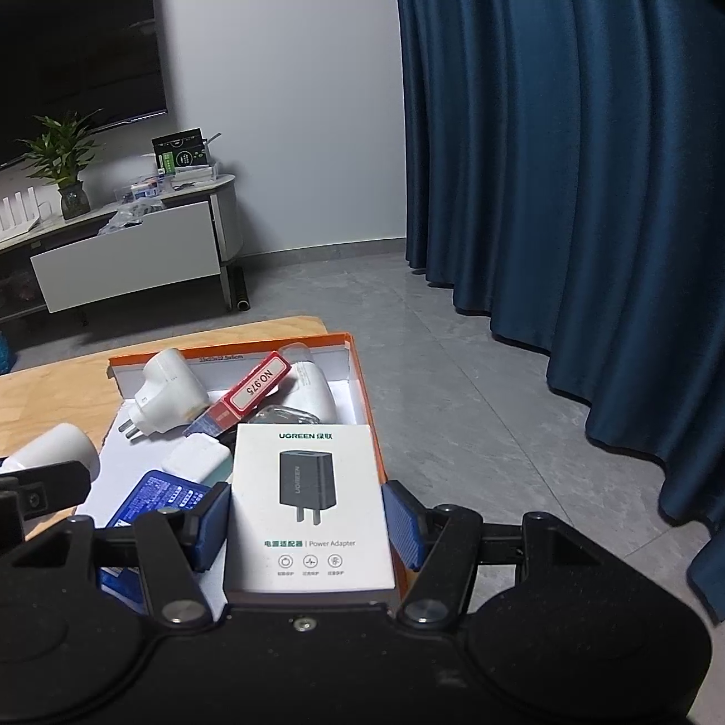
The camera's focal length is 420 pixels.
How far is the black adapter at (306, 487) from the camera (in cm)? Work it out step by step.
Physical size: about 1.9 cm
Edge pixels: (280, 487), (334, 487)
Size in the image = 334 - 280 = 54 px
Depth = focal length * physical size / size in the image = 420 * 1.9 / 54 = 14.8 cm
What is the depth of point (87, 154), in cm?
116.2
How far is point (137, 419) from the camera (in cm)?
31.6
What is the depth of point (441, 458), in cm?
79.8
